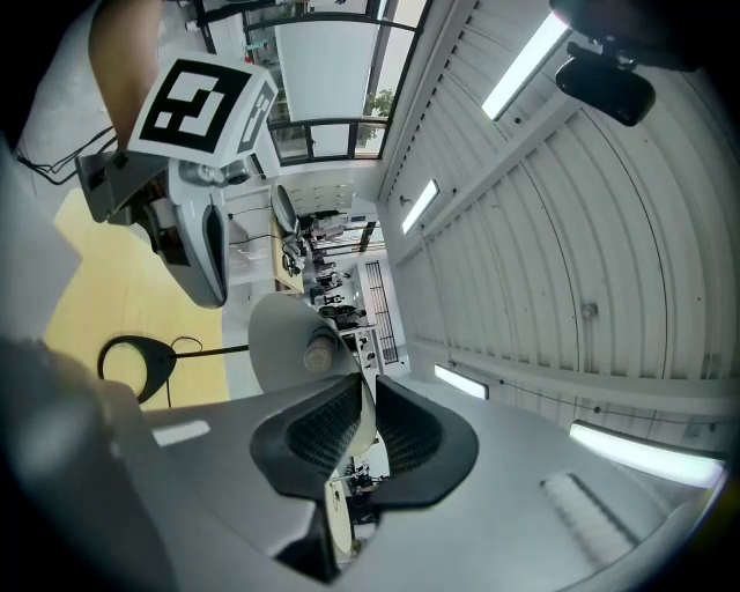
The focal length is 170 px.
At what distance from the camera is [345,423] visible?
8.6 centimetres

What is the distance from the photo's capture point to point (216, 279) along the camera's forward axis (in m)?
0.133

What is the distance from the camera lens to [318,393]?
0.074 metres

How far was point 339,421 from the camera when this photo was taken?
8.1 cm

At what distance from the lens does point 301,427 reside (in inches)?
2.21

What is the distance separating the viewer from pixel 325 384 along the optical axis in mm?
83

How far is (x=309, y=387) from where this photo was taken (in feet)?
0.253

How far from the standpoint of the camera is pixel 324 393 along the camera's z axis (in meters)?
0.076

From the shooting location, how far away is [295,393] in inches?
2.76
